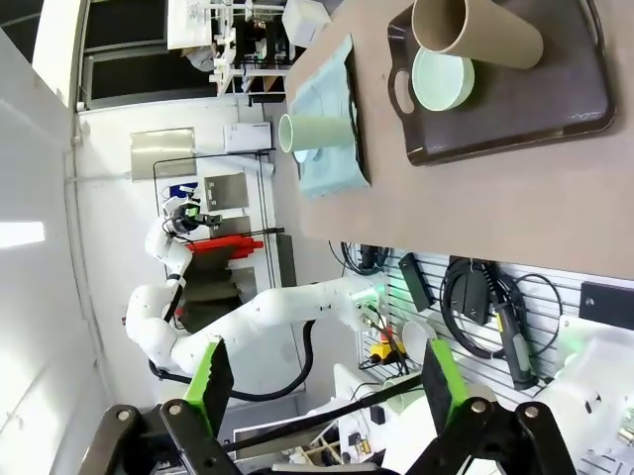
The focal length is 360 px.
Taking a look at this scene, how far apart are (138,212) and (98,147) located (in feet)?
3.094

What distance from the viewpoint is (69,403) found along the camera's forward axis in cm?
244.5

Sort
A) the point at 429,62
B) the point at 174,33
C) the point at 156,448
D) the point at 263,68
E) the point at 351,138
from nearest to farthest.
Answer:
the point at 156,448 → the point at 429,62 → the point at 351,138 → the point at 174,33 → the point at 263,68

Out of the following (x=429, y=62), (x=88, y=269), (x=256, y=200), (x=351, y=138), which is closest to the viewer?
(x=429, y=62)

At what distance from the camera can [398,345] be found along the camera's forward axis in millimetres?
1004

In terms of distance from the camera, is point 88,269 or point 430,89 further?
point 88,269

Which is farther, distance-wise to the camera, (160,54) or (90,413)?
(160,54)

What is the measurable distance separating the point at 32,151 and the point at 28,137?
0.150m

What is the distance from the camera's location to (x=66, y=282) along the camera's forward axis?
118.27 inches

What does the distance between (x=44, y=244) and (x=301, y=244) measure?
8.544 ft

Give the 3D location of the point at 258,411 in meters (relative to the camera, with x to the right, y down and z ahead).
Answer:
(-0.890, 2.304, 4.605)

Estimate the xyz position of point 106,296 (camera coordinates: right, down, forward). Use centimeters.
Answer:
(-256.4, 60.1, 373.2)

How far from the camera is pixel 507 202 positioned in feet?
1.511

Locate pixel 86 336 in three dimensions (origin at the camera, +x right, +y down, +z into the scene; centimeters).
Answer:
(-258.8, 100.3, 328.6)

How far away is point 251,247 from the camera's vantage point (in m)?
4.257

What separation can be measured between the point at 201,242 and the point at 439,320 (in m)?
3.545

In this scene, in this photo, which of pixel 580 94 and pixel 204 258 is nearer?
pixel 580 94

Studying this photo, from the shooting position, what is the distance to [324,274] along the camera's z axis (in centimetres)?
336.2

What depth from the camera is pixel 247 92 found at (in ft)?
11.450

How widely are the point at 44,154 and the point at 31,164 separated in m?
0.340

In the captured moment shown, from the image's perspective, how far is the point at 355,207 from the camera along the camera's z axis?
0.871 meters

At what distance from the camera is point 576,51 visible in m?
0.302

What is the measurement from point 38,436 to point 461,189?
2.900 metres
